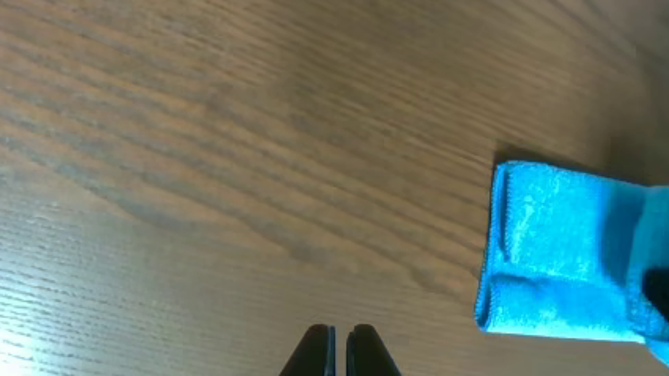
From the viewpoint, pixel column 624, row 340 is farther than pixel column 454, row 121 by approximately 2 inches.
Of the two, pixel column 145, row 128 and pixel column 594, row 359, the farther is pixel column 594, row 359.
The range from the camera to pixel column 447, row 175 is 13 inches.
